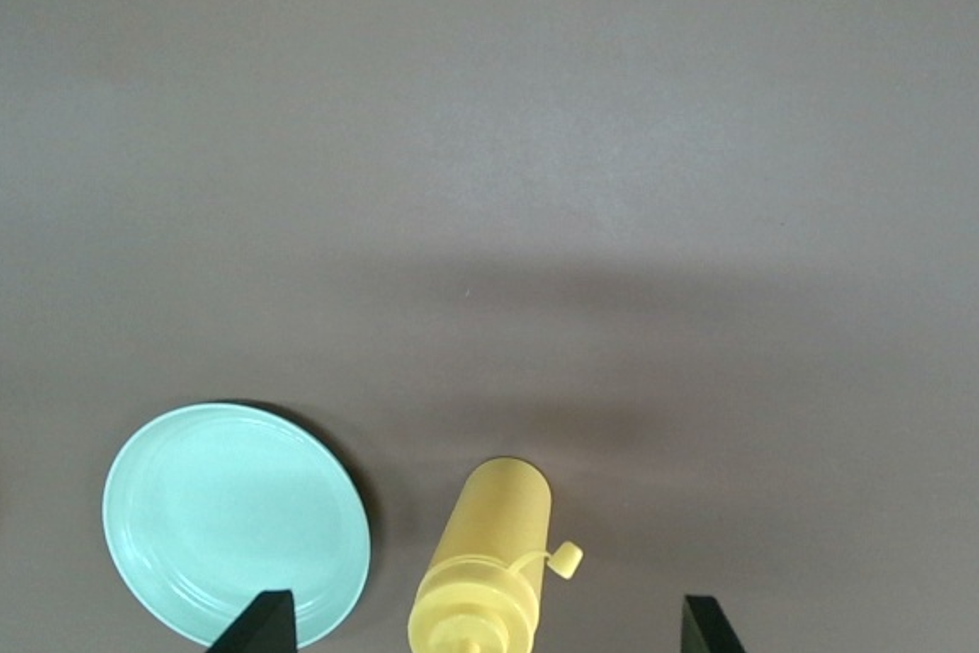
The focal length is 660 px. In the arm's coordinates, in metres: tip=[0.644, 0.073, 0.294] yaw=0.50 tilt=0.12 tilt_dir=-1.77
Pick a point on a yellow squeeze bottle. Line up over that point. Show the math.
Yellow squeeze bottle: pixel (475, 614)
Going straight down, the gripper lands at: (550, 370)
Gap right in the image ≈ -0.028 m
Gap up in the image ≈ -0.083 m
Image right, in the arm's axes = (cos(yaw), sin(yaw)) = (cos(0.50), sin(0.50)) = (0.878, 0.479)
Image up, in the arm's axes = (-sin(yaw), cos(yaw)) = (-0.479, 0.878)
Move = gap right · image right + gap up · image up = -0.028 · (0.878, 0.479) + (-0.083) · (-0.479, 0.878) = (0.015, -0.086) m
New position = tip + move = (0.644, 0.073) + (0.015, -0.086) = (0.659, -0.013) m
Length of the move = √(0.015² + (-0.086)²) = 0.087 m
Lined up before the move (within 0.02 m)? 0.087 ≥ 0.02, so no
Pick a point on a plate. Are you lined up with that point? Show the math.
Plate: pixel (230, 505)
Going straight down, the gripper lands at: (550, 370)
Gap right in the image ≈ -0.238 m
Gap up in the image ≈ -0.102 m
Image right, in the arm's axes = (cos(yaw), sin(yaw)) = (cos(0.50), sin(0.50)) = (0.878, 0.479)
Image up, in the arm's axes = (-sin(yaw), cos(yaw)) = (-0.479, 0.878)
Move = gap right · image right + gap up · image up = -0.238 · (0.878, 0.479) + (-0.102) · (-0.479, 0.878) = (-0.160, -0.204) m
New position = tip + move = (0.644, 0.073) + (-0.160, -0.204) = (0.484, -0.131) m
Length of the move = √((-0.160)² + (-0.204)²) = 0.259 m
Lined up (within 0.02 m)? 0.259 ≥ 0.02, so no
